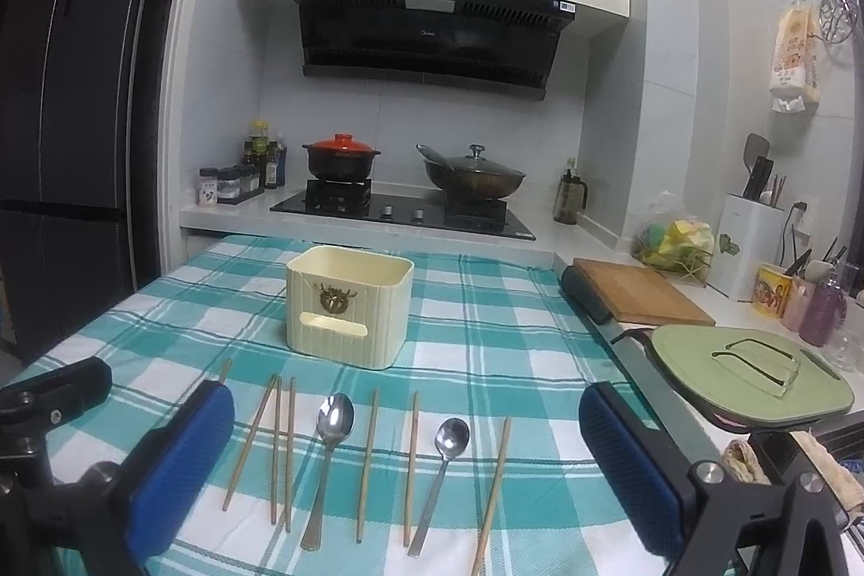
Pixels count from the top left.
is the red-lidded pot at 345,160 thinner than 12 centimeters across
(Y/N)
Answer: N.
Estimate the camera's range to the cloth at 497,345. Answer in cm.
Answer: It's about 63.9 centimeters away.
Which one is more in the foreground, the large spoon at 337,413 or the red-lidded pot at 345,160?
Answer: The large spoon.
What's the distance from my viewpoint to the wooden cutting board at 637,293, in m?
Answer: Approximately 0.706 meters.
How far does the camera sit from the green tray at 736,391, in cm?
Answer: 38.9 centimeters, roughly.
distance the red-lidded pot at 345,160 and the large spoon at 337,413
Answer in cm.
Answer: Straight line: 92.5 centimeters.
